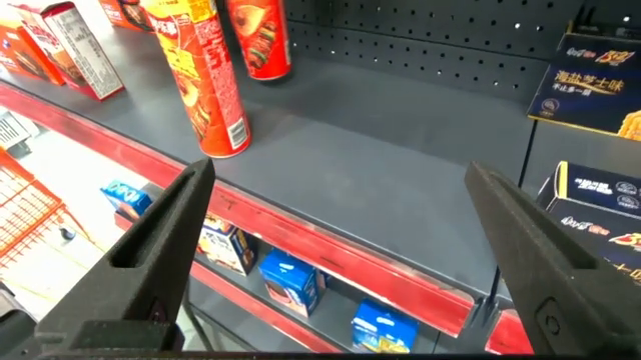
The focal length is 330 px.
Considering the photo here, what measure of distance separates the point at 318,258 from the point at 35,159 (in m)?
2.185

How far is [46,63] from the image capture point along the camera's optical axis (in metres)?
0.520

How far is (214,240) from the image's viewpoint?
25.30 inches

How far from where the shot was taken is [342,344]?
59.1 centimetres

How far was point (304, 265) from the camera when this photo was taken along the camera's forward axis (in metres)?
0.576

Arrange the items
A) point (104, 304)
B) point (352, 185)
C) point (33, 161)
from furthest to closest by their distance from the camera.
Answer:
point (33, 161)
point (352, 185)
point (104, 304)

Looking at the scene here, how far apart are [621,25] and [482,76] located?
0.137 meters

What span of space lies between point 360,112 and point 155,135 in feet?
0.900

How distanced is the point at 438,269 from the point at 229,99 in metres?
0.264

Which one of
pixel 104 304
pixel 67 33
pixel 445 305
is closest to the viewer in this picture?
pixel 104 304

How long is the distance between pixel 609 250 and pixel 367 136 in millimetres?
251

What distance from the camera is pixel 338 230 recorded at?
313 mm

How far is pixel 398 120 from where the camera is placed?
41.4 centimetres

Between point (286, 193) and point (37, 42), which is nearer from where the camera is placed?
point (286, 193)

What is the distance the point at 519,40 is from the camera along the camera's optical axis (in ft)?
1.246

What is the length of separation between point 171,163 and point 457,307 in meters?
0.343

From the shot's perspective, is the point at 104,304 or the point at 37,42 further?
the point at 37,42

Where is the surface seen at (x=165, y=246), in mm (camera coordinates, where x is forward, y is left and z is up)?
(81, 39, -17)

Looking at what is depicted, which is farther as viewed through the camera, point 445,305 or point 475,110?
point 475,110

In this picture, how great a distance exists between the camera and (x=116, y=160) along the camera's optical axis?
1.520 feet

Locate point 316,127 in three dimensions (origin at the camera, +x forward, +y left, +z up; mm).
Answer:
(418, 4, 65)

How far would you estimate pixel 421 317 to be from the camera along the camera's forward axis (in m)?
0.287

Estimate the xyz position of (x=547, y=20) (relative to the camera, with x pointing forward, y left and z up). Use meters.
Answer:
(0.354, -0.248, 0.173)
